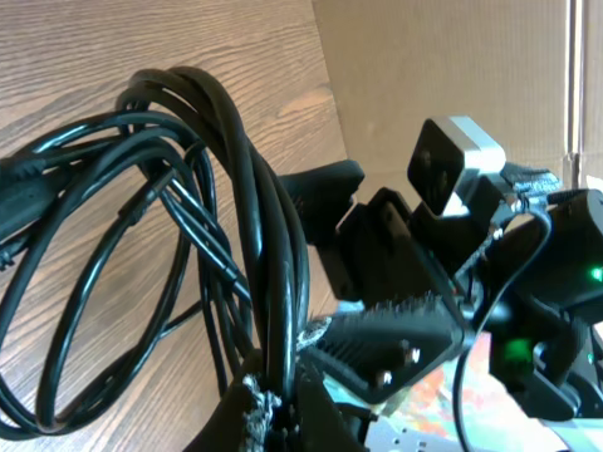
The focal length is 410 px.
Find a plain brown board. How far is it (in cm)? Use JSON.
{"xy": [429, 57], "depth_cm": 78.4}
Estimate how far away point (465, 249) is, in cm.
21.1
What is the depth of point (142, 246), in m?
0.434
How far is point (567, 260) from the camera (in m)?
0.228
